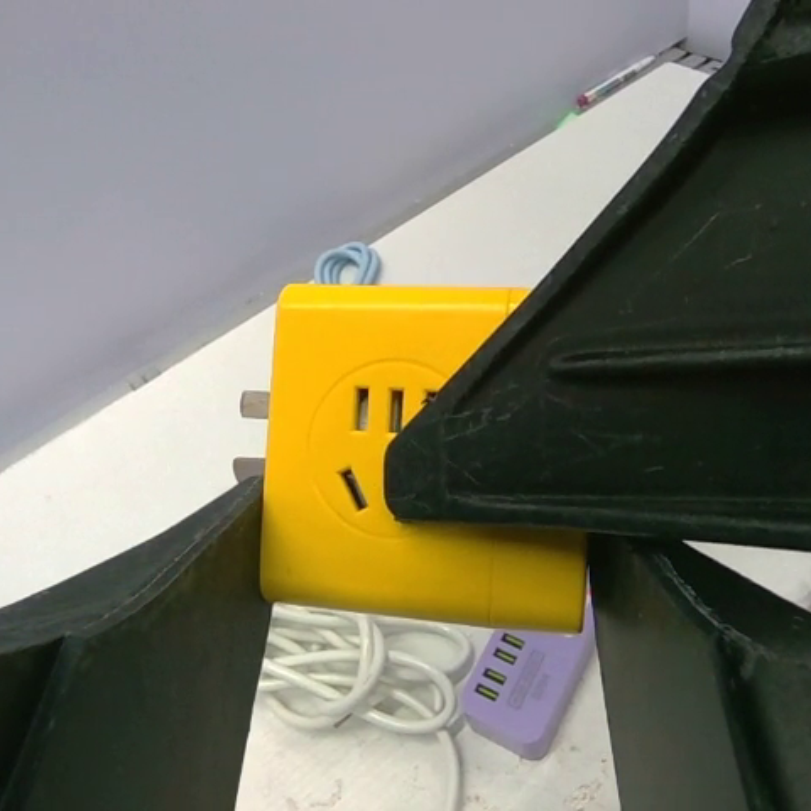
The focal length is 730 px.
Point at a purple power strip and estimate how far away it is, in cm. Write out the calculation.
Location: (519, 688)
Edge pixels: (485, 649), (574, 689)
Size in pixels = sqrt((574 - 485)**2 + (689 - 649)**2) = 98 px
True size ~ 5.2 cm
Distance from the camera = focal length * true size / size in pixels = 730 * 5.2 / 98 = 38.7 cm
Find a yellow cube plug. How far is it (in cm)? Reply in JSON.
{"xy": [370, 342], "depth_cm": 12.9}
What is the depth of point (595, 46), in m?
0.808
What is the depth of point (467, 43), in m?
0.696
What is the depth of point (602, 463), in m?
0.108
